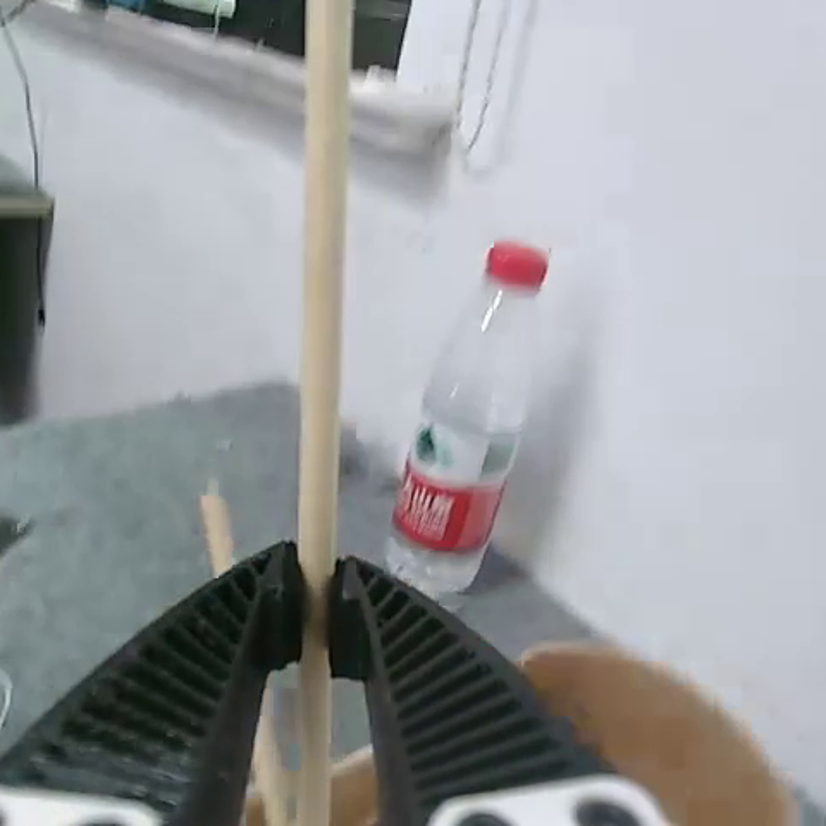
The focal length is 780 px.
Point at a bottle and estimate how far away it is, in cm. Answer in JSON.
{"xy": [463, 432], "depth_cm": 41.9}
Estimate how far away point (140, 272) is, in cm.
82.5
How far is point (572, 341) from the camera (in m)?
0.45
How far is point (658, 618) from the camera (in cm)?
44.7
